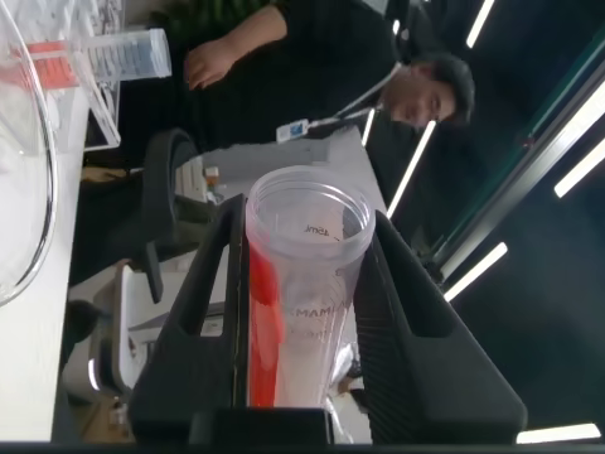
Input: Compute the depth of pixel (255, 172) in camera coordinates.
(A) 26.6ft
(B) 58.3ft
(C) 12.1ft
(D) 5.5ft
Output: (C)
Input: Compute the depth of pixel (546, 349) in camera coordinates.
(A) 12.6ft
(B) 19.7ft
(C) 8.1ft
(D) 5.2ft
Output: (A)
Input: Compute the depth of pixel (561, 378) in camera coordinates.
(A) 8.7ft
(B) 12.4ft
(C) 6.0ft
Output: (B)
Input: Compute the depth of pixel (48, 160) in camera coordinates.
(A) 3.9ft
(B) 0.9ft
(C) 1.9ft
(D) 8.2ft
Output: (B)
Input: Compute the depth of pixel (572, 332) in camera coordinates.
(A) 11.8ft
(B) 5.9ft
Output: (A)
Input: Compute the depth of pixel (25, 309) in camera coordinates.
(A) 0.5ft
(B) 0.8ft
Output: (B)
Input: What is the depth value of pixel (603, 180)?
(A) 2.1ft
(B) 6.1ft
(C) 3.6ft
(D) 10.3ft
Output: (D)
